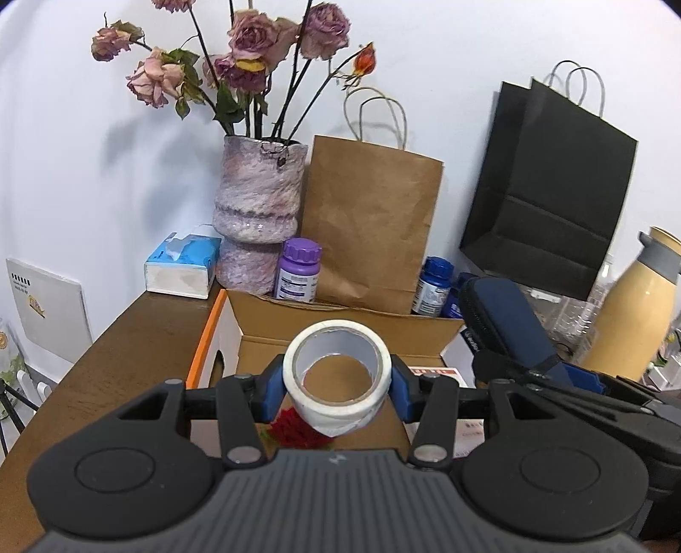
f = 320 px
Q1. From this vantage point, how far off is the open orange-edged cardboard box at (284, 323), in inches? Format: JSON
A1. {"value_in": 15.4}

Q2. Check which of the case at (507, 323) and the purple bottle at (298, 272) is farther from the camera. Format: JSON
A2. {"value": "purple bottle"}

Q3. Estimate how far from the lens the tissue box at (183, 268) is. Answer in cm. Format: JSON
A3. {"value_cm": 42.7}

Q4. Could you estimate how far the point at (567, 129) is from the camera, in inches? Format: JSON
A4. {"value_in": 14.4}

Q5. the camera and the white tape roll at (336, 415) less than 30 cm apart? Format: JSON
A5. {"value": true}

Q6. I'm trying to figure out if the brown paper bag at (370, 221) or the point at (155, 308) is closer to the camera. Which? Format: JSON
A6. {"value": "point at (155, 308)"}

